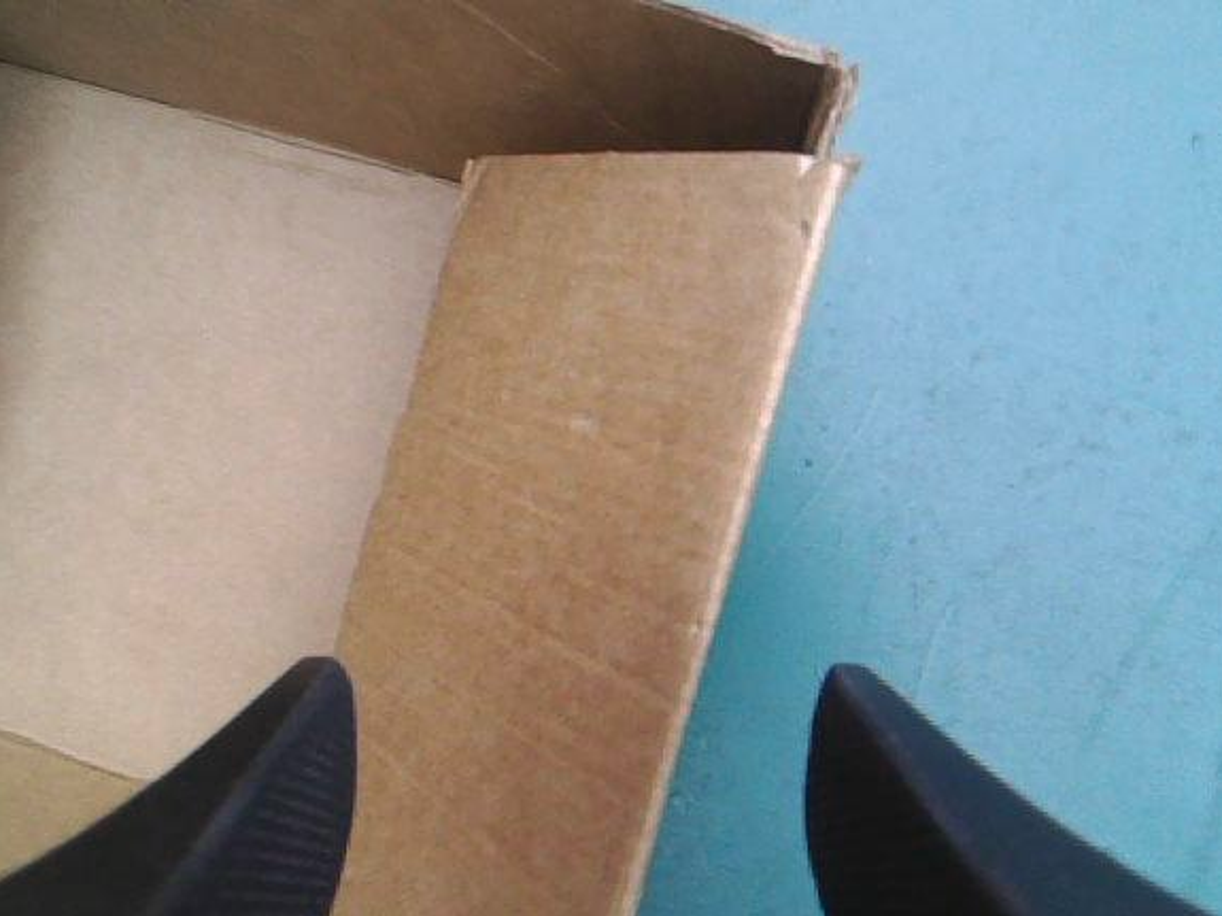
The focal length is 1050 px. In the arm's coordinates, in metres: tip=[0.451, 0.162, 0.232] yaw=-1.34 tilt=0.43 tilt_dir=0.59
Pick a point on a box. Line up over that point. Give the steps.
Box: pixel (304, 309)
Going straight down, the gripper lands at: (619, 676)
Error right in the picture ≈ -0.096 m
Error up in the picture ≈ 0.076 m
Picture right, in the arm's axes = (cos(yaw), sin(yaw)) = (cos(-1.34), sin(-1.34)) = (0.229, -0.973)
Picture up, in the arm's axes = (-sin(yaw), cos(yaw)) = (0.973, 0.229)
Move = error right · picture right + error up · picture up = -0.096 · (0.229, -0.973) + 0.076 · (0.973, 0.229) = (0.052, 0.111) m
Goal = tip + move = (0.451, 0.162) + (0.052, 0.111) = (0.503, 0.273) m
Distance to move = √(0.052² + 0.111²) = 0.123 m
Already lined up (within 0.02 m)? 0.123 ≥ 0.02, so no
